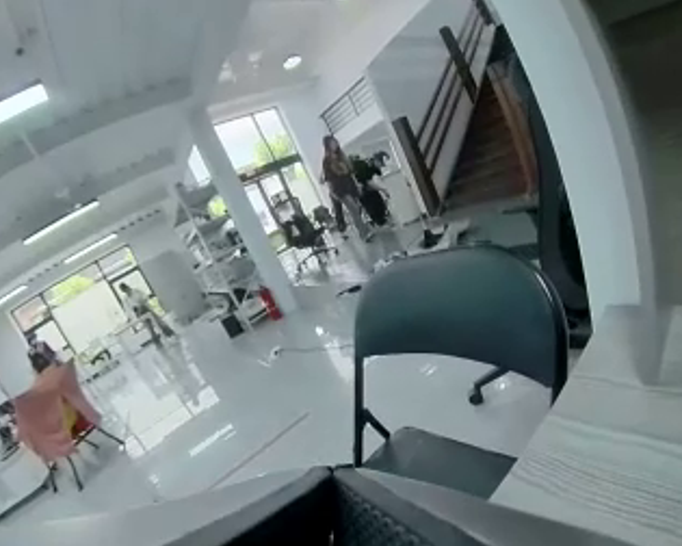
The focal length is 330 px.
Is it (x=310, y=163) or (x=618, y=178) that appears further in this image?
(x=310, y=163)

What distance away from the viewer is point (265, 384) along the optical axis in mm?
2235

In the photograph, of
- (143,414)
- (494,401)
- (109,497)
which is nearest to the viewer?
(494,401)

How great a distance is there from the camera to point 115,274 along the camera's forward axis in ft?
12.84

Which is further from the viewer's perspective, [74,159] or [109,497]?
[74,159]

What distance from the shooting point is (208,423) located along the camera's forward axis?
2.01 meters

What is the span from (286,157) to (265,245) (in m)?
1.52

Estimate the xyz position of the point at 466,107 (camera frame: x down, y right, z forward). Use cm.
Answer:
(-225.1, 168.2, 405.5)

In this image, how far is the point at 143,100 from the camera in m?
2.73

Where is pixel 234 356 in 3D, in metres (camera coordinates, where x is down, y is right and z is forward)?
(0.793, -1.021, 2.963)

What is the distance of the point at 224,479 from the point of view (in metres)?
1.44

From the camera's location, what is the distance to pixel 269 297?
3616 mm

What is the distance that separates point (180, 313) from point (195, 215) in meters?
1.36

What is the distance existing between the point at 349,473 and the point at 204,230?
13.010ft

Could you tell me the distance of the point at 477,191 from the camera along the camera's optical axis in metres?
3.52

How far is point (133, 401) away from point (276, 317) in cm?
179.3

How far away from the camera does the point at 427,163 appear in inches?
154.05

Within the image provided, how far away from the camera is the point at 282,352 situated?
8.649 ft

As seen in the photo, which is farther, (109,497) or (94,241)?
(94,241)

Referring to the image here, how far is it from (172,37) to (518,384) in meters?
3.33

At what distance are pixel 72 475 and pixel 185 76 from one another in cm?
384.5

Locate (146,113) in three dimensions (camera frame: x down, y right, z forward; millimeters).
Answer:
(-1621, -1911, 2816)

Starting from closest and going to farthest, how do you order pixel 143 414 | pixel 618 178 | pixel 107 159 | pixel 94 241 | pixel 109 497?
pixel 618 178 < pixel 109 497 < pixel 143 414 < pixel 107 159 < pixel 94 241
